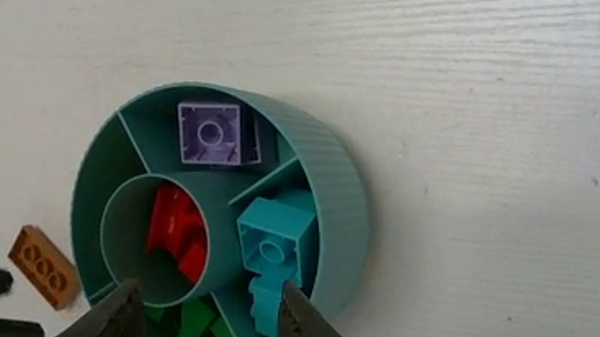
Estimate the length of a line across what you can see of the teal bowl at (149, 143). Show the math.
Actual span: about 15.6 cm
Edge pixels: (92, 301), (335, 139)
Span in pixels = sqrt((335 - 92)^2 + (301 - 139)^2) = 292 px
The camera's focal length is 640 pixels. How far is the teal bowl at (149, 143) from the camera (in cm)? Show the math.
Distance = focal length * actual span / span in pixels = 640 * 15.6 / 292 = 34.2 cm
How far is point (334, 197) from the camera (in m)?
0.30
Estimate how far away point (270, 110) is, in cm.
29.7
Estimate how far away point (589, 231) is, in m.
0.31
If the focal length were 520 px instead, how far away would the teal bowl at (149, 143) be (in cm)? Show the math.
Distance = focal length * actual span / span in pixels = 520 * 15.6 / 292 = 27.8 cm
